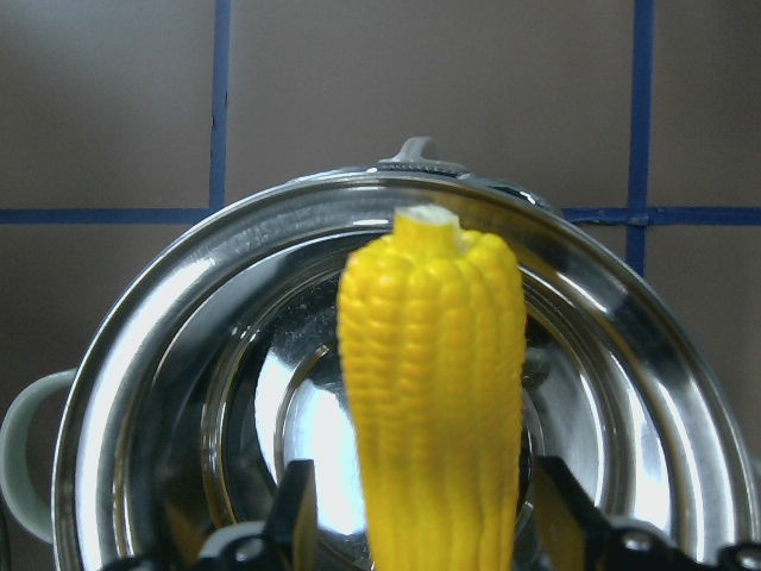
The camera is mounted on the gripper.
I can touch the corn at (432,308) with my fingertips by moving 0.0 inches to the right, 2.1 inches up and 0.4 inches back.
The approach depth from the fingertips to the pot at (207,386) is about 3.5 inches.
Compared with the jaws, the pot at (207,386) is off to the left.
